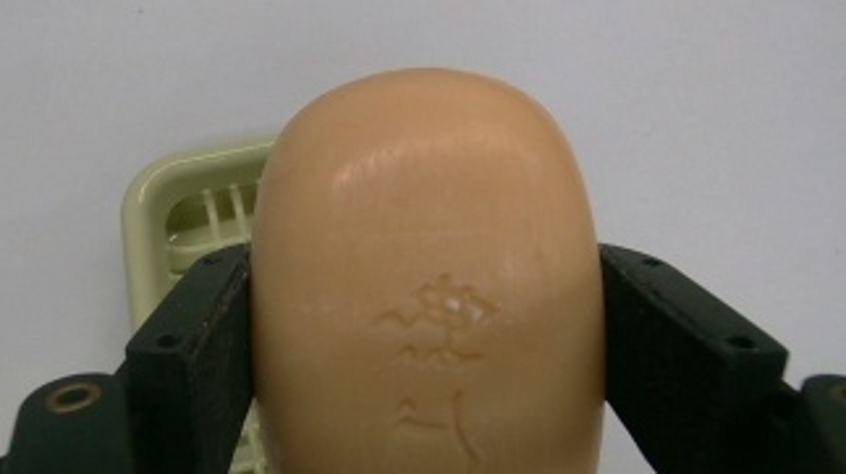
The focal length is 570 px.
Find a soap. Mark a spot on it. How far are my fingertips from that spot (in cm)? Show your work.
Where the fingertips would meet: pixel (412, 289), depth ~ 11.4 cm
Soap: pixel (428, 291), depth ~ 7.8 cm
Forward = object depth - fingertip depth = 7.8 - 11.4 = -3.6 cm
Right of the fingertips ~ -0.1 cm
Down from the fingertips ~ -0.2 cm
Total distance = sqrt(forward**2 + right**2 + down**2) = sqrt((-3.6)**2 + (-0.1)**2 + (-0.2)**2) = 3.6 cm
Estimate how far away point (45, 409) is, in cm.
6.4
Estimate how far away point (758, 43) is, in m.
0.243
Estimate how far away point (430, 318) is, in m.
0.078
